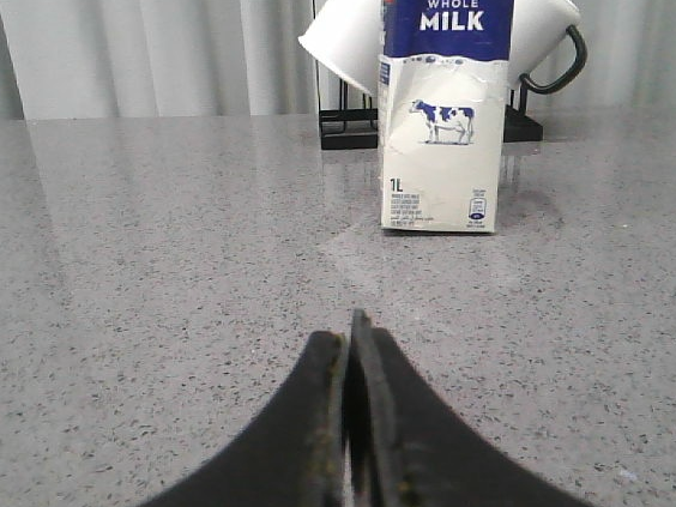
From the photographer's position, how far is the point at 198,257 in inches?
14.59

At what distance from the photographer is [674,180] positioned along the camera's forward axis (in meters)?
0.464

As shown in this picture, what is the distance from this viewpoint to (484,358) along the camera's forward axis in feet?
0.854

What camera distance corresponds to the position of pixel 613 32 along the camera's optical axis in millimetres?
723

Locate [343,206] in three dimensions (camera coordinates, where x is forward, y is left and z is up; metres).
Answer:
(0.441, -0.004, 0.035)

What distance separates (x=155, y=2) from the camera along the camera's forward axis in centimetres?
71.2

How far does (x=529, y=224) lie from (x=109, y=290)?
0.267 m

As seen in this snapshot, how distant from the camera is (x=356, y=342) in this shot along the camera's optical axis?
0.115 m

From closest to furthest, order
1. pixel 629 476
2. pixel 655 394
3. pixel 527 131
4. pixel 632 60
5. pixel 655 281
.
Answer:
pixel 629 476 < pixel 655 394 < pixel 655 281 < pixel 527 131 < pixel 632 60

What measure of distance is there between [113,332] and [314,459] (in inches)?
9.74

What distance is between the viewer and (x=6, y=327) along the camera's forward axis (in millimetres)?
303

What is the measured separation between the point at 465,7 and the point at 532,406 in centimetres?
21.6

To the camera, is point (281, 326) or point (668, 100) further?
point (668, 100)

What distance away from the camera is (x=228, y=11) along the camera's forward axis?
0.733 m

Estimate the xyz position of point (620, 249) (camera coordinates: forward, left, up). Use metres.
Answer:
(0.354, -0.170, 0.002)

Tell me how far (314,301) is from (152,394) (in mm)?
97

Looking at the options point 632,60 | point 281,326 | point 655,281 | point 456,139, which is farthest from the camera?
point 632,60

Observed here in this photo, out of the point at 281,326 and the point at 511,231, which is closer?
the point at 281,326

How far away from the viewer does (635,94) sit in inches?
29.73

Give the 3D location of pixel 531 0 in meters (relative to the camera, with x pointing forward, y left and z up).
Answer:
(0.504, -0.168, 0.219)

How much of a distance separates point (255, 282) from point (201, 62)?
0.505 m

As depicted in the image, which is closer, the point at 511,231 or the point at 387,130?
the point at 387,130

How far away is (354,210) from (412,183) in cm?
7.7
